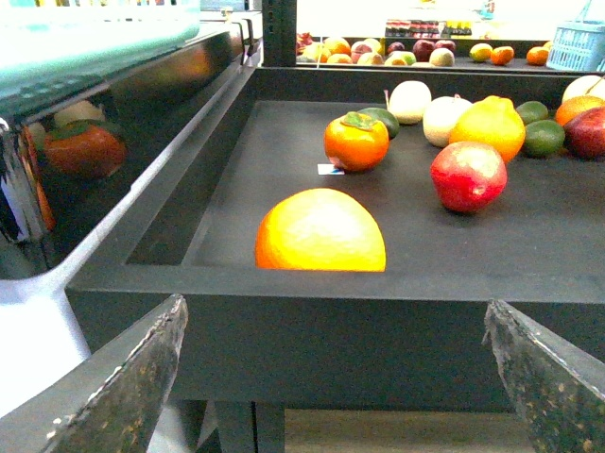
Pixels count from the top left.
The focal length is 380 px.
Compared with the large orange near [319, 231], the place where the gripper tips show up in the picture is lower.
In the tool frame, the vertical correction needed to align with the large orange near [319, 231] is 0.044 meters down.
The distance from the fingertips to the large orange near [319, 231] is 0.125 meters.
